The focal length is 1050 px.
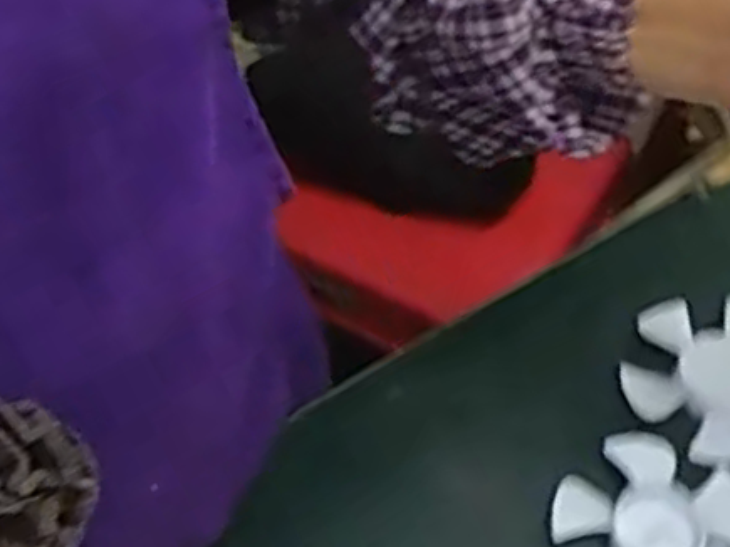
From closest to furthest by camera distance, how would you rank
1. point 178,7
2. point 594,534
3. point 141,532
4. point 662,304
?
point 178,7
point 141,532
point 594,534
point 662,304

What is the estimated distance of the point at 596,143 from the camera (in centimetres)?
40.1

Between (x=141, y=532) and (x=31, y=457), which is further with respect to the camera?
(x=141, y=532)

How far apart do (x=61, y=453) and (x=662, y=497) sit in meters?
0.240

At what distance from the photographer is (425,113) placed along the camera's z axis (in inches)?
16.77

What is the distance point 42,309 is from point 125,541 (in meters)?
0.090

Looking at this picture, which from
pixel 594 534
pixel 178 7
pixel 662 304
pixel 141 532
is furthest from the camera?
pixel 662 304

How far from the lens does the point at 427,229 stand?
838mm

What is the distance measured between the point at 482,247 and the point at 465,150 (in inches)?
16.84

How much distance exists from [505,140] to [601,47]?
0.066 metres

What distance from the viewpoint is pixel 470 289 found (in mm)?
815

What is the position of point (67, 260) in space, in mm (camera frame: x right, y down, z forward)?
(-68, -3, 238)

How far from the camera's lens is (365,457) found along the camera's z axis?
1.368 feet

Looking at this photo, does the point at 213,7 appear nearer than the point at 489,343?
Yes

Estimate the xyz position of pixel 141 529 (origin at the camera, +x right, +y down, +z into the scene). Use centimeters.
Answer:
(-6.6, 7.5, 30.5)

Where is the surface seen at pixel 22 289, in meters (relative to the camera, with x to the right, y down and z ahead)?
(-0.078, 0.004, 0.236)

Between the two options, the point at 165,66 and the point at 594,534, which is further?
the point at 594,534

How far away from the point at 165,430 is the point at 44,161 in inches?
3.53

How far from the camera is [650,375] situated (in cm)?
42.5

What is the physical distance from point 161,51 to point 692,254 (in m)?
0.306

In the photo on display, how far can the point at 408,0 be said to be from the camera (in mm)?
385

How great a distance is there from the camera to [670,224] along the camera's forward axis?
18.99 inches

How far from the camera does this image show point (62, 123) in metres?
0.224
